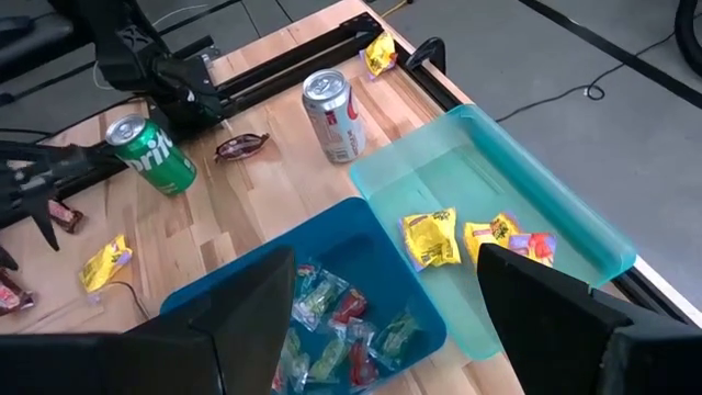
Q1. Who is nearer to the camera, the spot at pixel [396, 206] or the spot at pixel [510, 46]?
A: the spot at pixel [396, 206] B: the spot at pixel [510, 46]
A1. A: the spot at pixel [396, 206]

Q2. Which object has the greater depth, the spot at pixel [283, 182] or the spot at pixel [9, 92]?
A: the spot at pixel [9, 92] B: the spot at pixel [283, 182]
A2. A: the spot at pixel [9, 92]

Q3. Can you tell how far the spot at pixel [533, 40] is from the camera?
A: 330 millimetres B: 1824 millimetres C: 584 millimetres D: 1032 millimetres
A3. B: 1824 millimetres

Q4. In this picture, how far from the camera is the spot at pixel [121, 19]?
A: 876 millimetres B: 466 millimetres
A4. B: 466 millimetres

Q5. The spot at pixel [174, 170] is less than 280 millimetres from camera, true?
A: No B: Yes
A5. A: No

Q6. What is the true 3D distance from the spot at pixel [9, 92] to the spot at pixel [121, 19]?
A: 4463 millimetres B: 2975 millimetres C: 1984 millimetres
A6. B: 2975 millimetres

